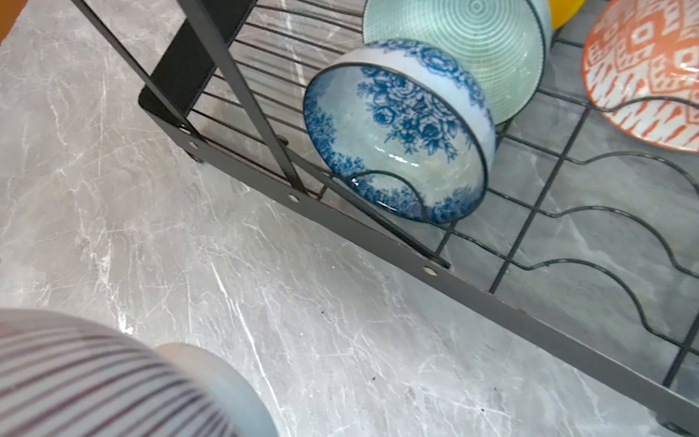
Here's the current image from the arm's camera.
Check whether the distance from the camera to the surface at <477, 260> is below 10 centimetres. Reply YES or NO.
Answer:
NO
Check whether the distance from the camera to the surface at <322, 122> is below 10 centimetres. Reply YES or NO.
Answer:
NO
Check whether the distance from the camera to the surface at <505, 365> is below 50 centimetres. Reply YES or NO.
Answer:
YES
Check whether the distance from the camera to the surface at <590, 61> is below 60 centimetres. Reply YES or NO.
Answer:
YES
